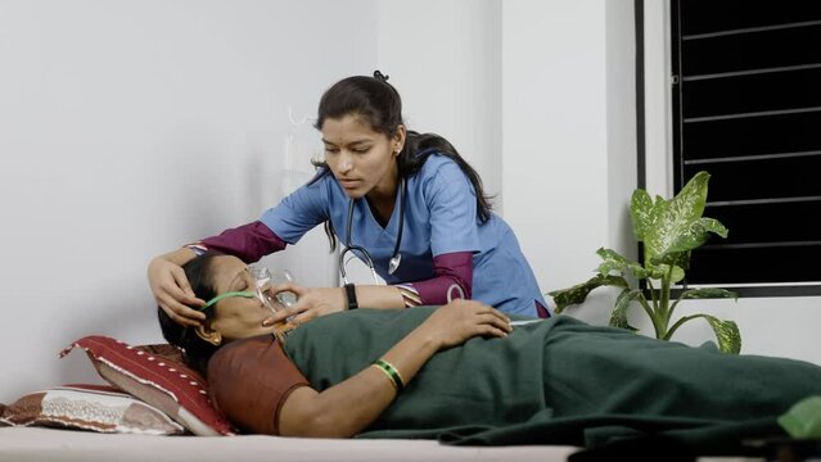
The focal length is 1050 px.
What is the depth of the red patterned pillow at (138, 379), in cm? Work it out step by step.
Opposite edges: (77, 340), (235, 432)
Real size ≈ 34.5 cm
Size in pixels = sqrt((235 - 77)^2 + (432 - 340)^2) = 183 px
Depth = focal length * real size / size in pixels = 1050 * 34.5 / 183 = 198.0 cm
